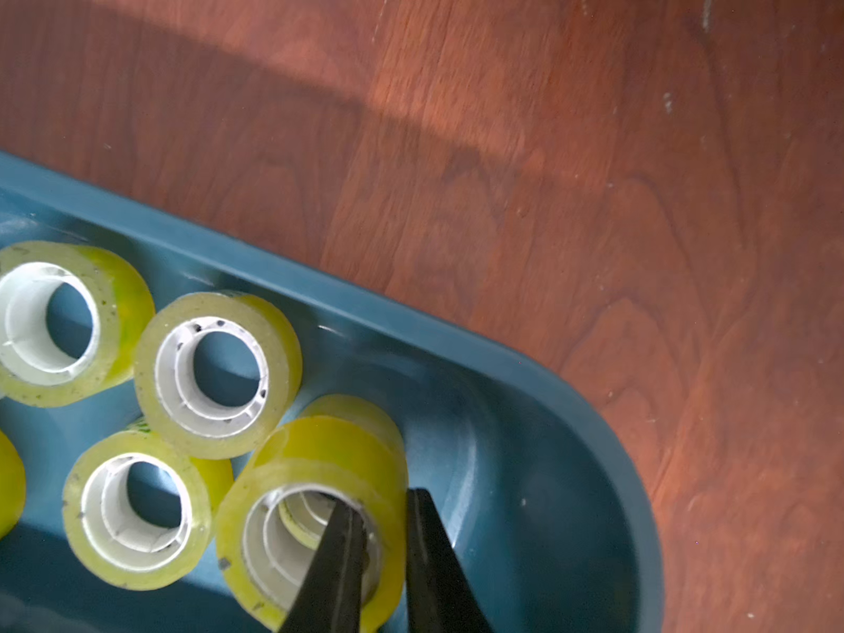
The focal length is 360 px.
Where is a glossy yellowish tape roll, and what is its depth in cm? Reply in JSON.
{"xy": [331, 456], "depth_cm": 8.1}
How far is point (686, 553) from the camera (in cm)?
14.2
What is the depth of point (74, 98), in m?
0.12
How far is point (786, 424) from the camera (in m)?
0.14
